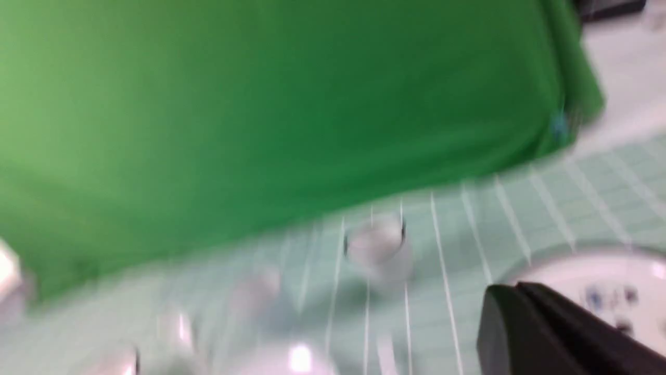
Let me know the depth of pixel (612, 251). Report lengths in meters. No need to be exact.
0.48 meters
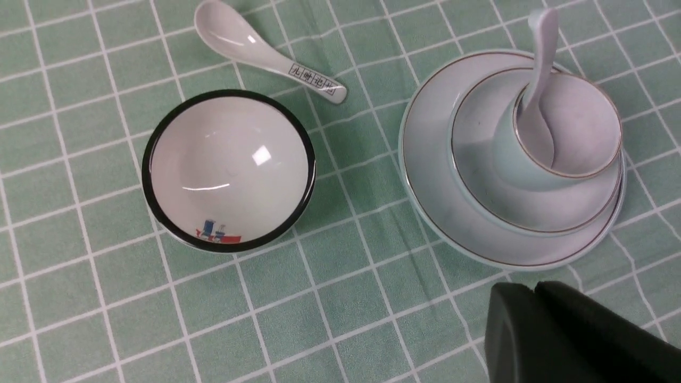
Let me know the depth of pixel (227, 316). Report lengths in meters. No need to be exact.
0.35 meters
